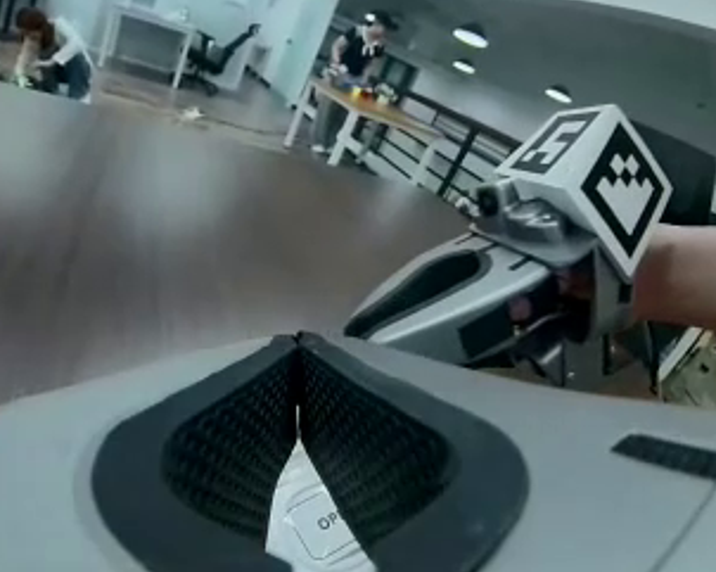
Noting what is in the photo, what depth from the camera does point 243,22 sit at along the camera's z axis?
368.4cm

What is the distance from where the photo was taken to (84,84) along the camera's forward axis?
67.72 inches

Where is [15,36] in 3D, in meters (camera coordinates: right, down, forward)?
(-3.823, -2.493, 2.164)

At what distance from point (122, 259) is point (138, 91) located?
3497mm

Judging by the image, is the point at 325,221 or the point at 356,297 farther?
the point at 325,221

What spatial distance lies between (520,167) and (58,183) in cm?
41.5

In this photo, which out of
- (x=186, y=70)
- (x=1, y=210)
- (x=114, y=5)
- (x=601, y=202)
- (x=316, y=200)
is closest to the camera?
(x=601, y=202)

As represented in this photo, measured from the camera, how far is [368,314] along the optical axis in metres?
0.22

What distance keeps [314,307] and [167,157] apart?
306mm

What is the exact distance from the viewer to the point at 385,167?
385.0 centimetres

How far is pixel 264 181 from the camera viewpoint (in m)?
0.53

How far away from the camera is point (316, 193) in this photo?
0.60 m

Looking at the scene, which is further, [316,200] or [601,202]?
[316,200]

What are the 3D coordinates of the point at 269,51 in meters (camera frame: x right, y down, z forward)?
(-1.400, -3.857, 4.924)

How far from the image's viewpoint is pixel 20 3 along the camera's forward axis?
2031 millimetres

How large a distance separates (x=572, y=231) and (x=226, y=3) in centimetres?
510.4

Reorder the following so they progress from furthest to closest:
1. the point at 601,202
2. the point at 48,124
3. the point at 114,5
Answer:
the point at 114,5
the point at 48,124
the point at 601,202

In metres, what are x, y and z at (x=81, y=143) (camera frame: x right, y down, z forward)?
(-0.354, -0.161, 0.348)

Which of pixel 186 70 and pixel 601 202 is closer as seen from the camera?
pixel 601 202

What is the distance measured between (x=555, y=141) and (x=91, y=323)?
1.055 ft

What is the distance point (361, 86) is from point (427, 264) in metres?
3.20

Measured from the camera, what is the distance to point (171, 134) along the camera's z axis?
49.8cm

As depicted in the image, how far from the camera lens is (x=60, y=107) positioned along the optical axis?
0.38 meters
